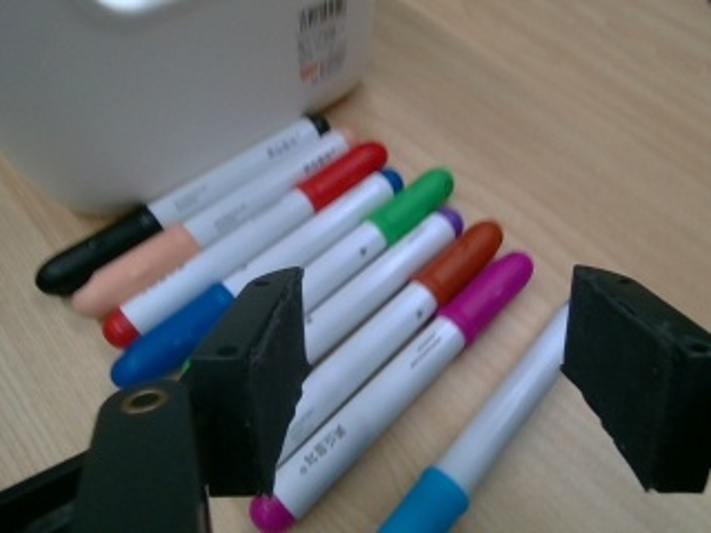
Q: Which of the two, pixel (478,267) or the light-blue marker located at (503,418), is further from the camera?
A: Pixel (478,267), by depth.
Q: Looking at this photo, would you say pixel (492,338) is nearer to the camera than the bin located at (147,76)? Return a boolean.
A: false
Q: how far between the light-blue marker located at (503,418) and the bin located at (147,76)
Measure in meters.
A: Somewhere around 0.163 meters.
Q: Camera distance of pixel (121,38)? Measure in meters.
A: It's about 0.148 meters away.
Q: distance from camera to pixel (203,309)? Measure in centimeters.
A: I'd say 17.6 centimeters.
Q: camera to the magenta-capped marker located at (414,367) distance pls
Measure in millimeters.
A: I'd estimate 165 millimeters.
